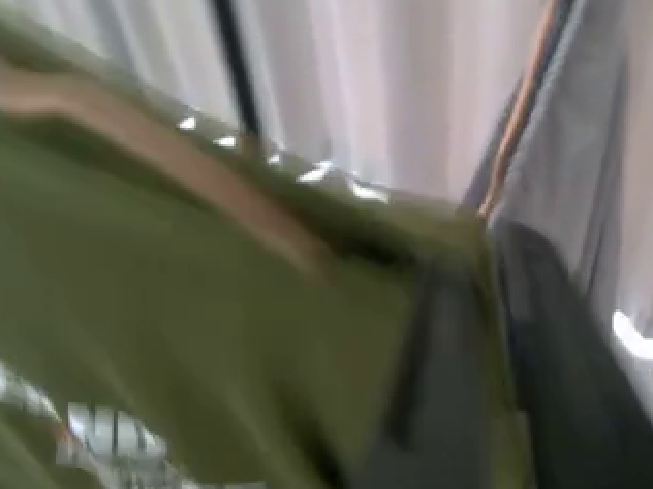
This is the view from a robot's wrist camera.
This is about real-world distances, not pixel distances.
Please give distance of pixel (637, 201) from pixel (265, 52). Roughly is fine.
0.9 m.

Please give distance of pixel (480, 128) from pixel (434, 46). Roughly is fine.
0.2 m.

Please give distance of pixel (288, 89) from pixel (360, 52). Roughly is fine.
0.3 m.

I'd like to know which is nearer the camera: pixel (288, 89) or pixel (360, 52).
Pixel (360, 52).

